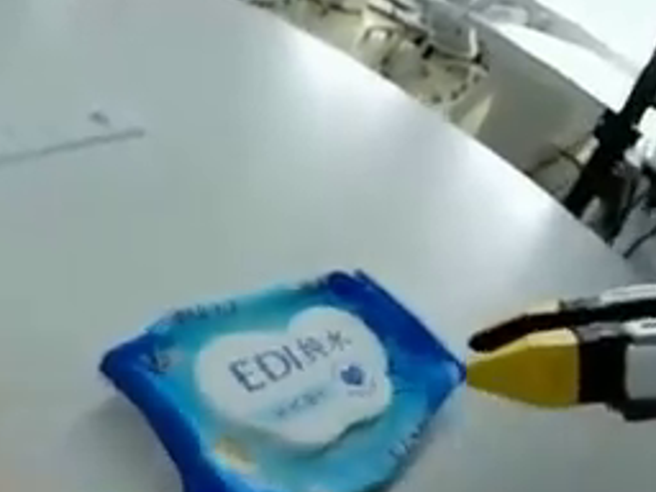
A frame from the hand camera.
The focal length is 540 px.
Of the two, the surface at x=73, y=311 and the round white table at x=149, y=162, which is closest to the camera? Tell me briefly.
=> The surface at x=73, y=311, I think.
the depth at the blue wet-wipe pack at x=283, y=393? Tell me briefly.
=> Looks like 24.2 centimetres.
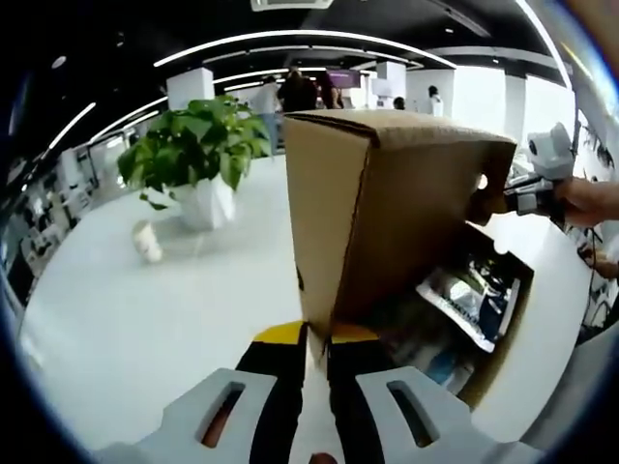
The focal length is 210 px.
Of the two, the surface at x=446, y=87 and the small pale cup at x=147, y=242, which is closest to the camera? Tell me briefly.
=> The small pale cup at x=147, y=242, I think.
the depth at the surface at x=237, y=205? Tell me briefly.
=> Looks like 53.5 centimetres.
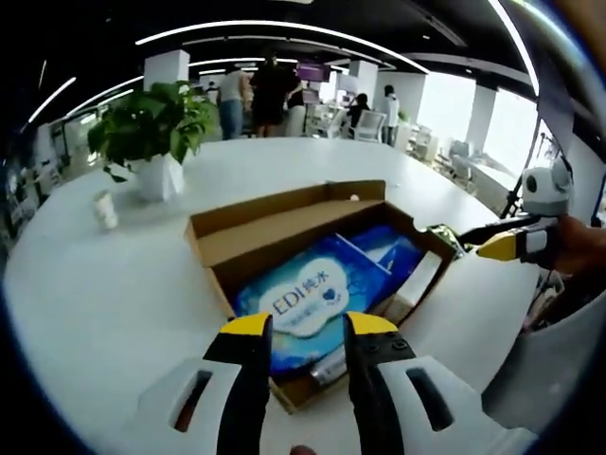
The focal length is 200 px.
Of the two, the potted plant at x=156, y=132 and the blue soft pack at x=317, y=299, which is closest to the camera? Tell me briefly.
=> The blue soft pack, I think.
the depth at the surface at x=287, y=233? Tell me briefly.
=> Looks like 23.7 centimetres.
